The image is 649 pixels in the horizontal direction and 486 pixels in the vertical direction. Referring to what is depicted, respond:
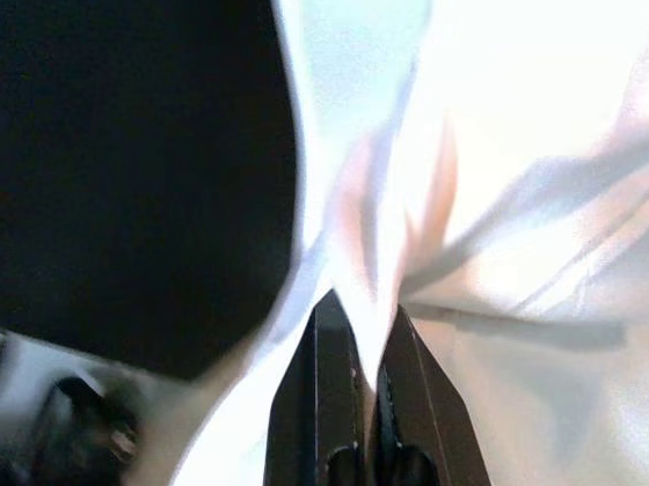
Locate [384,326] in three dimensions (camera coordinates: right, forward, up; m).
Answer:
(0.010, 0.080, -0.014)

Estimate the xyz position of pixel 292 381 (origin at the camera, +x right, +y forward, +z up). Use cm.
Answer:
(-0.5, 7.1, -2.1)

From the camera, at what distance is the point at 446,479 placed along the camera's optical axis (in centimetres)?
6.3

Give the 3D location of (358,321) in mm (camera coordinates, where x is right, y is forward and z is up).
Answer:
(6, 81, -13)

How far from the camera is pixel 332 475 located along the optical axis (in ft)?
0.219

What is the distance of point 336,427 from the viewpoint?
0.227 ft

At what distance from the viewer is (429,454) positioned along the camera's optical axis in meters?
0.066

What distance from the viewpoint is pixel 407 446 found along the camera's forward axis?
0.219 feet

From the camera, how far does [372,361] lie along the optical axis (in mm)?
81

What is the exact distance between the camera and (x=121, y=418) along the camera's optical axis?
2.637 ft

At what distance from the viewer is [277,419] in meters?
0.068

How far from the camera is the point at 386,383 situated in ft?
0.242
